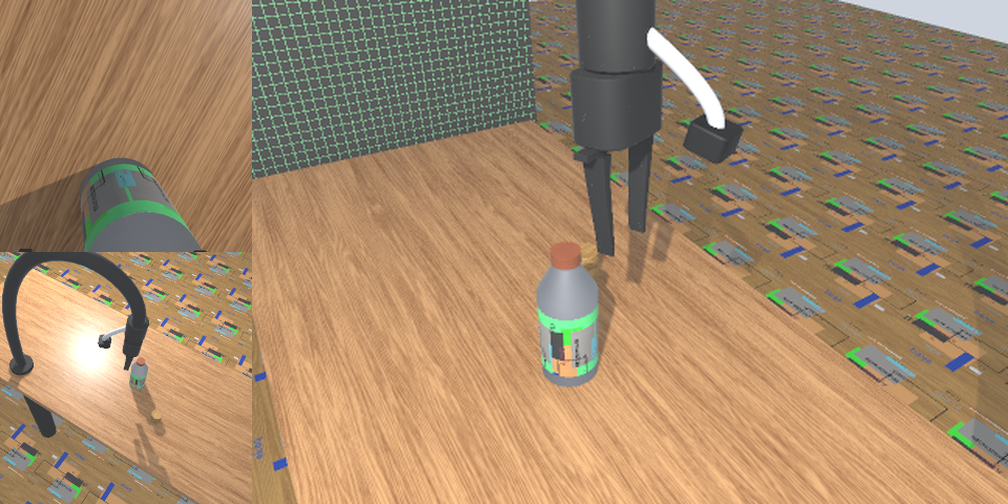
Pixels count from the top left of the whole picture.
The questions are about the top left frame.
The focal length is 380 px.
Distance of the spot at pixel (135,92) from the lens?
280mm
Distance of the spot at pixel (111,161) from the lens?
282mm
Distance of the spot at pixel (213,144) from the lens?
298mm
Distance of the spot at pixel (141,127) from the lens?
287mm
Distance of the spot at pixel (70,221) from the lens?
295mm
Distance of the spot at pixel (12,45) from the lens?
259mm
